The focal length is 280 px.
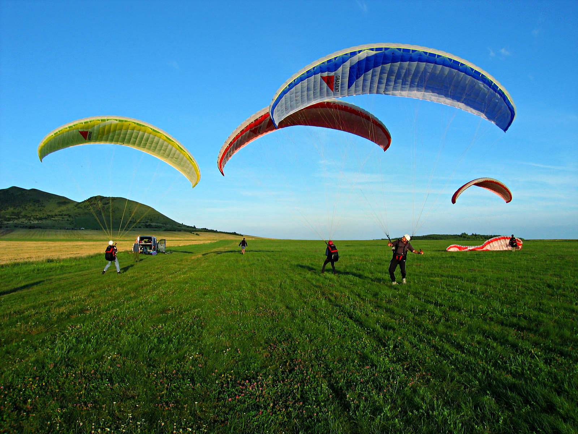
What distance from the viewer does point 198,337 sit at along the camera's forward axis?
5.79m

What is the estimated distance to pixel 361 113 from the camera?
44.9ft

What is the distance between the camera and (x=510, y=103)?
9.73m

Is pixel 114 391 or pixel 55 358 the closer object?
pixel 114 391

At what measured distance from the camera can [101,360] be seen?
4711mm

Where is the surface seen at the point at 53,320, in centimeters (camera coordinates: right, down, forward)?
(-586, 256, 684)

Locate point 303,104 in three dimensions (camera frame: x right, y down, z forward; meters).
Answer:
(0.58, -4.37, 10.68)

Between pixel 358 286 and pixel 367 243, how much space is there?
47923mm

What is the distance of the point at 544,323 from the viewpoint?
6.09 metres

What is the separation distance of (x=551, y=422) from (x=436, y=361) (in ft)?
5.27

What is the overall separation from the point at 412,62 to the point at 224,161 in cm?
892

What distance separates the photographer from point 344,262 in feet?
62.1

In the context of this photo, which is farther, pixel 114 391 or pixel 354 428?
pixel 114 391

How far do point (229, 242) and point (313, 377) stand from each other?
7108 centimetres

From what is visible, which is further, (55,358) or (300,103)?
(300,103)

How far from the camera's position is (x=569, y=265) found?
15047 mm

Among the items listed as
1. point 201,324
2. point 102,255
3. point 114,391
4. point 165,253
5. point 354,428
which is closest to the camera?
point 354,428

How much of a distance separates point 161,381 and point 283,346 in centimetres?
216

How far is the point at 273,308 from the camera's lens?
7.87 meters

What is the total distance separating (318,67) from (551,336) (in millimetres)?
9698

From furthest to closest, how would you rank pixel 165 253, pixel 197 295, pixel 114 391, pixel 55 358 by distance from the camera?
pixel 165 253, pixel 197 295, pixel 55 358, pixel 114 391

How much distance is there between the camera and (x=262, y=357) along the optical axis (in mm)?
4855

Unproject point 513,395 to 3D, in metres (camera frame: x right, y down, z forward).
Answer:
(2.95, 2.34, 3.62)
